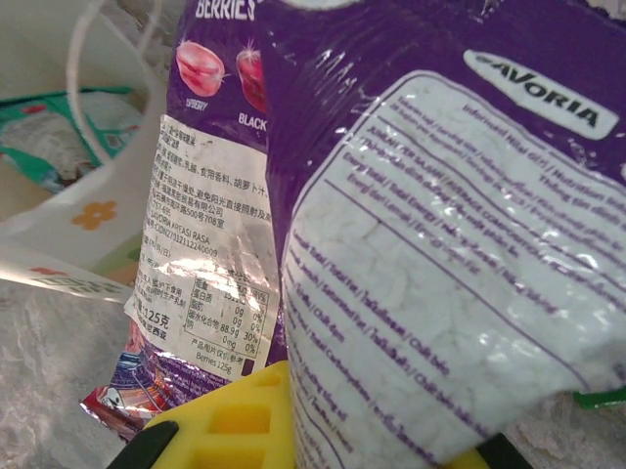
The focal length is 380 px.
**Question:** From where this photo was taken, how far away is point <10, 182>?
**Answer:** 0.316 meters, roughly.

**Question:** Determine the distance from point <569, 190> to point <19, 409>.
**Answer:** Roughly 0.577 meters.

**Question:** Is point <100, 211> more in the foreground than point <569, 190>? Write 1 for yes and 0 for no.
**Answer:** 0

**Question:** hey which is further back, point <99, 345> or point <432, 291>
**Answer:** My answer is point <99, 345>.

